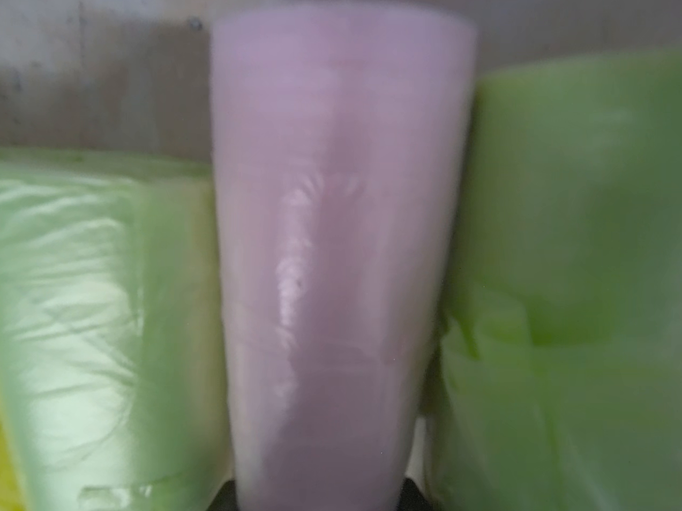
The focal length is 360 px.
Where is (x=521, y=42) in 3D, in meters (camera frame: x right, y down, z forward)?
(0.037, -0.041, 0.080)

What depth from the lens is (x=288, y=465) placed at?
61mm

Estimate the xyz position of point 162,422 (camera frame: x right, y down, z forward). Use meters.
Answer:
(-0.037, 0.033, 0.071)

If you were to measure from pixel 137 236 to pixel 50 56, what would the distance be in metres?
0.059

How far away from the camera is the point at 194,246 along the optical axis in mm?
67

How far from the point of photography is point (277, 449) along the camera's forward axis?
0.061m

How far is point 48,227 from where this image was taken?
0.058 metres

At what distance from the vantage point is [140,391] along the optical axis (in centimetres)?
6.8

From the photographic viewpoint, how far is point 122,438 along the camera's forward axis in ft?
0.226

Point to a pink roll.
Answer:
(331, 273)

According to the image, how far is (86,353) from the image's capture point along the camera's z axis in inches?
2.49

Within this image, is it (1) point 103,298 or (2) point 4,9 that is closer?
(1) point 103,298

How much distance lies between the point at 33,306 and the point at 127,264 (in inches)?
0.70

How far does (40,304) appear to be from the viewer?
6.0 cm

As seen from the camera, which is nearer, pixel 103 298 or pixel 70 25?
pixel 103 298

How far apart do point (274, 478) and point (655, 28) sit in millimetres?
110
